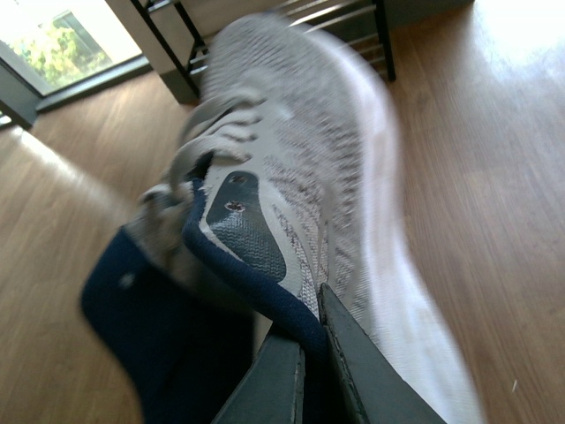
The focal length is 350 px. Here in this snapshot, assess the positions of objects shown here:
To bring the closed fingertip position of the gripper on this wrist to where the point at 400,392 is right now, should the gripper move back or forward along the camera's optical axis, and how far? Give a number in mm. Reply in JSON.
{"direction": "back", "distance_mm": 39}

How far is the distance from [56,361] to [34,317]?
17.2cm

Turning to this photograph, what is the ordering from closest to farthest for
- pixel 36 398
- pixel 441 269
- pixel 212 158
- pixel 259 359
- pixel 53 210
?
1. pixel 259 359
2. pixel 212 158
3. pixel 441 269
4. pixel 36 398
5. pixel 53 210

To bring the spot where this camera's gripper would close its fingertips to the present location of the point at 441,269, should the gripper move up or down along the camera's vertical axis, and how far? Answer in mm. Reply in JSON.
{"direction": "down", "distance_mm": 67}

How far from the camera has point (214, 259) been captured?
0.274 ft

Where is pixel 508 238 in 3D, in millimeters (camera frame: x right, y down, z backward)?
(373, 36, -575)

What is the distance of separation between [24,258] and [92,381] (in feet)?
1.812

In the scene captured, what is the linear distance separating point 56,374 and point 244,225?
3.027 ft

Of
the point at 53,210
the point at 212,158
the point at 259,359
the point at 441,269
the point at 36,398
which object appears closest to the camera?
the point at 259,359

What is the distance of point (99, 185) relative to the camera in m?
1.151

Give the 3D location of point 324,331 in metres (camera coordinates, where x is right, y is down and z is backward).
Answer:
(0.009, 0.026, -0.078)

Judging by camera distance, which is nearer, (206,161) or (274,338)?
(274,338)

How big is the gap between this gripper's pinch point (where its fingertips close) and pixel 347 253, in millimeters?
30

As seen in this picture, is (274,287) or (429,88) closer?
(274,287)

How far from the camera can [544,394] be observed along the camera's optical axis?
0.453 m

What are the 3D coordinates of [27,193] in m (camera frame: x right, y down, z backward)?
(-0.960, -0.084, -1.310)

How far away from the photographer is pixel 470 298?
0.549 metres

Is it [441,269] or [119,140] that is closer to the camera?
[441,269]

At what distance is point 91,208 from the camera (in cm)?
108.9

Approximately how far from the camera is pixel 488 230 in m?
0.593

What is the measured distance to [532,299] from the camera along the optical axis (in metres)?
0.519

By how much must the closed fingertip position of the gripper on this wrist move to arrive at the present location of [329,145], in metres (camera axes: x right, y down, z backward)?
(0.012, -0.053, -0.052)

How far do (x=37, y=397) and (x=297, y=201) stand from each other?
94.2 cm

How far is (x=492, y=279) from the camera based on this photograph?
0.551 meters

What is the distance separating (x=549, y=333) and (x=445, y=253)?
17.8 centimetres

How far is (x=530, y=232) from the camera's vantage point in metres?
0.568

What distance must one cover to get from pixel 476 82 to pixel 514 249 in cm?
42.2
